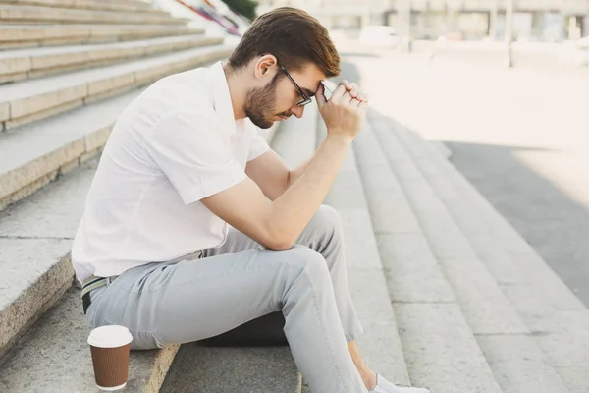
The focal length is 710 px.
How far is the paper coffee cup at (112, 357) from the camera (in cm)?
173.9
